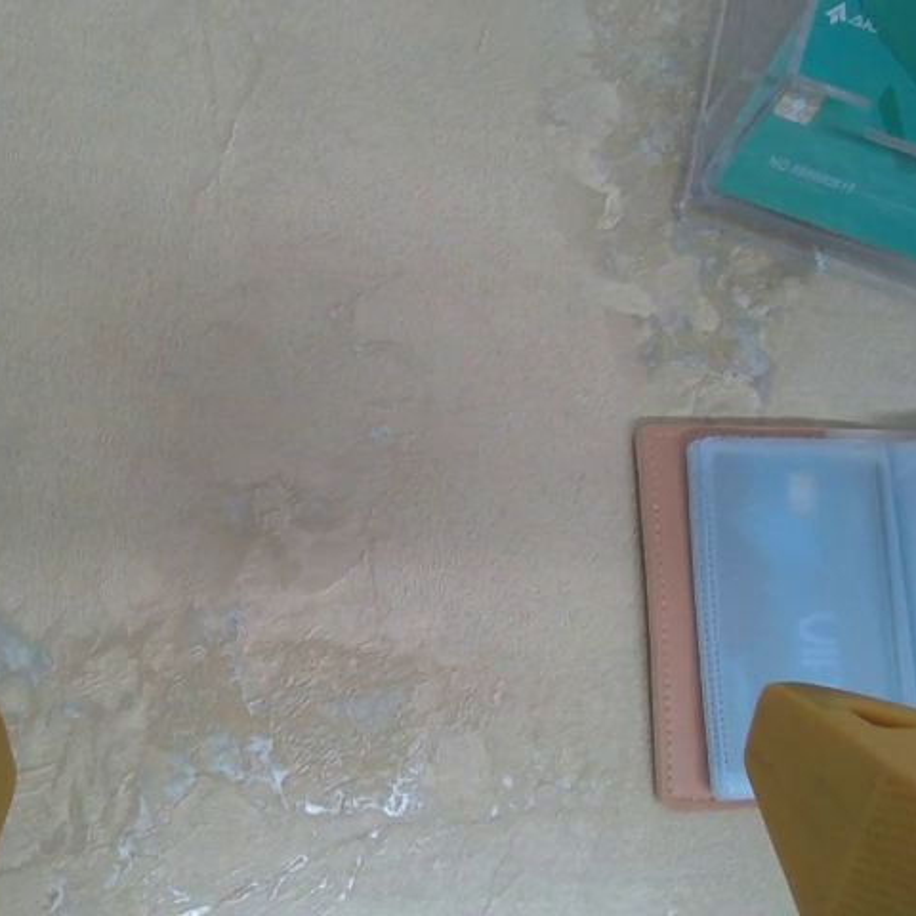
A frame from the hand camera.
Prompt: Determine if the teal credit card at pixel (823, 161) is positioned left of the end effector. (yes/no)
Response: no

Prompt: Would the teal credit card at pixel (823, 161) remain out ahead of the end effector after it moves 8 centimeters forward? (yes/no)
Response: yes

